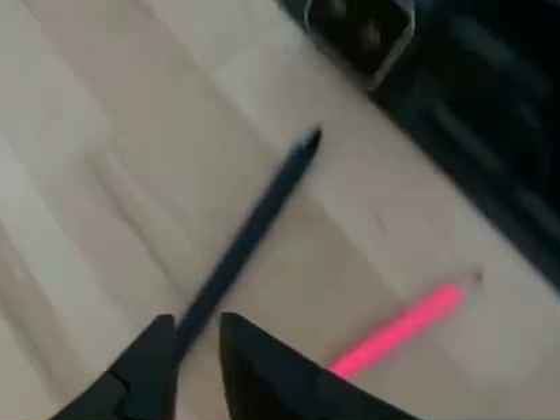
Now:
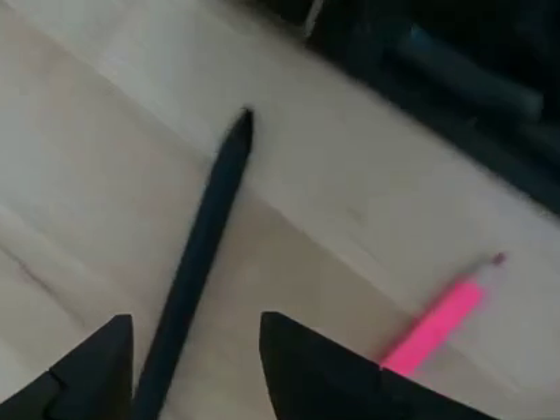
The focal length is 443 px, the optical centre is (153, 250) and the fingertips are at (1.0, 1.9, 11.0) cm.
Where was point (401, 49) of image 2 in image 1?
[436, 116]
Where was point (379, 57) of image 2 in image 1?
[418, 115]
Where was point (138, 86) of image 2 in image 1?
[238, 94]
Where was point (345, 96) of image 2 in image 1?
[388, 136]
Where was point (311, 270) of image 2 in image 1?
[336, 255]
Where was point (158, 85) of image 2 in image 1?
[254, 96]
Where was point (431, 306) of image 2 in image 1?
[419, 300]
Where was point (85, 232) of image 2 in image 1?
[171, 187]
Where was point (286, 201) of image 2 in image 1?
[330, 199]
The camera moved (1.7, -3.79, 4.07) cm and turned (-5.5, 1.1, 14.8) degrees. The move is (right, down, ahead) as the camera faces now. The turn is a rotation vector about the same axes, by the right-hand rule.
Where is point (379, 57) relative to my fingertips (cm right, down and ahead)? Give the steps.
Match in image 1: (418, 115)
Lens distortion: small
Corrected for the turn = (418, 115) rotated by (5.5, -1.1, -14.8) degrees = (368, 4)
Shift in y = 4 − 57 = -53 px
Pixels from centre = 4 − 250 = -246 px
Depth = (focal length × move down − pixels from centre × move ahead) / shift = (443 × (-3.79) − (-246) × 4.07) / (-53) = (-1678.97 − (-1001.22)) / (-53) = -677.75 / (-53) = 12.8 cm
Right of the camera = (x − centre x) × depth / focal length = (379 − 153) × 12.8 / 443 = 6.5 cm
Down from the camera = (y − centre y) × depth / focal length = (57 − 250) × 12.8 / 443 = -5.6 cm
Offset = (right, down, depth) − fingertips = (6.5, -5.6, 12.8) − (1.0, 1.9, 11.0) = (5.5, -7.5, 1.8) cm
Between the fingers? no
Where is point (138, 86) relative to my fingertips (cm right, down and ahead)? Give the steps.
Match in image 1: (238, 94)
Lens distortion: small
Corrected for the turn = (238, 94) rotated by (5.5, -1.1, -14.8) degrees = (183, 29)
Shift in y = 29 − 86 = -57 px
Pixels from centre = 29 − 250 = -221 px
Depth = (focal length × move down − pixels from centre × move ahead) / shift = (443 × (-3.79) − (-221) × 4.07) / (-57) = (-1678.97 − (-899.47)) / (-57) = -779.5 / (-57) = 13.7 cm
Right of the camera = (x − centre x) × depth / focal length = (138 − 153) × 13.7 / 443 = -0.5 cm
Down from the camera = (y − centre y) × depth / focal length = (86 − 250) × 13.7 / 443 = -5.1 cm
Offset = (right, down, depth) − fingertips = (-0.5, -5.1, 13.7) − (1.0, 1.9, 11.0) = (-1.5, -7.0, 2.7) cm
Between the fingers? no
